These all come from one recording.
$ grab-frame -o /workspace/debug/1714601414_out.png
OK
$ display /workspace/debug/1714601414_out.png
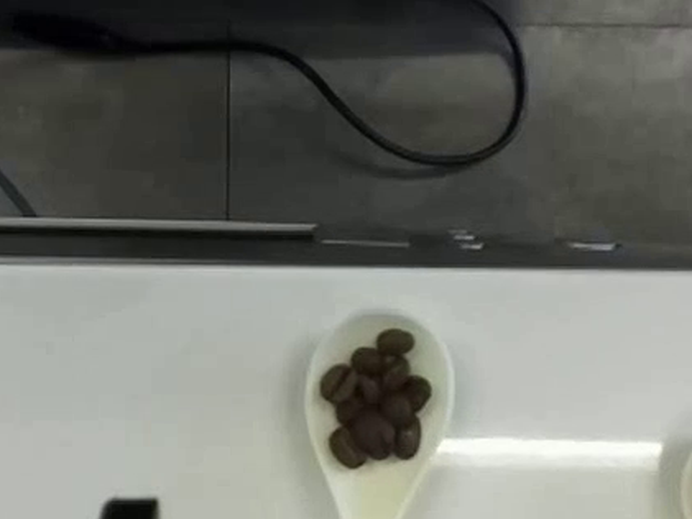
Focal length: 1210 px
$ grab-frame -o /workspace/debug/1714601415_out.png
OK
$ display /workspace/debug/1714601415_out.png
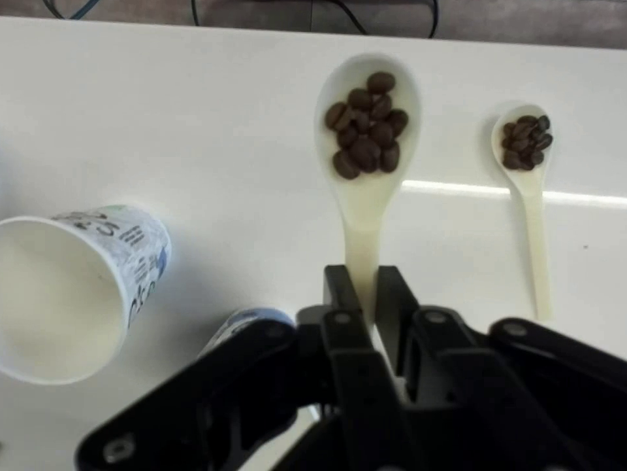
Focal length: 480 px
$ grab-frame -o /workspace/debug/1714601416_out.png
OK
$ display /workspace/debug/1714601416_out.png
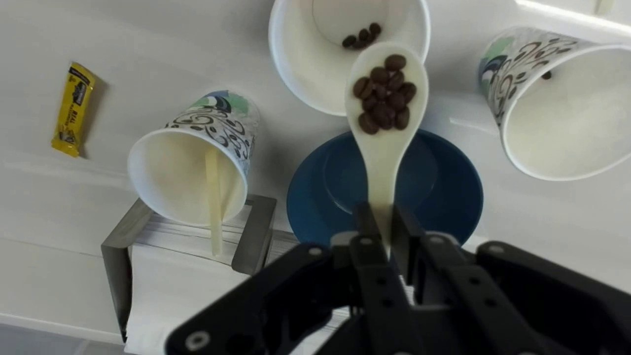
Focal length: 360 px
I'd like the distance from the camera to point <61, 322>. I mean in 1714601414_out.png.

0.30 metres.

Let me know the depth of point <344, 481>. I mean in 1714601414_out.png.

0.30 metres.

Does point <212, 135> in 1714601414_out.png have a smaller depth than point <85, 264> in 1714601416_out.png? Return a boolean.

False

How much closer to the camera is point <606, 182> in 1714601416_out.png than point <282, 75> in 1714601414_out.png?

0.79 metres.

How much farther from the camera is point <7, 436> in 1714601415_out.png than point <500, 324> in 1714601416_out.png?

0.29 metres.

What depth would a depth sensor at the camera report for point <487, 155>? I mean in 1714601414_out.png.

1.17 metres.

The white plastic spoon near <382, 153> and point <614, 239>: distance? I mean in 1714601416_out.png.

0.40 metres.

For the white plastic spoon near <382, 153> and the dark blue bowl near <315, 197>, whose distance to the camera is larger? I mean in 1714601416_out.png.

The dark blue bowl.

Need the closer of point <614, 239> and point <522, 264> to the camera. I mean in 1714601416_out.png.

Point <522, 264>.

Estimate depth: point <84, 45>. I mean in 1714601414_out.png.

1.15 metres.

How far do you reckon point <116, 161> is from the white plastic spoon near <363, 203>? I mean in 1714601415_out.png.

0.22 metres.

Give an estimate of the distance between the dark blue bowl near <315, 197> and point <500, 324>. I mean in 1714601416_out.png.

0.29 metres.

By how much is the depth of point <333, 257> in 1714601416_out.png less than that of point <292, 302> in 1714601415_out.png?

0.22 metres.

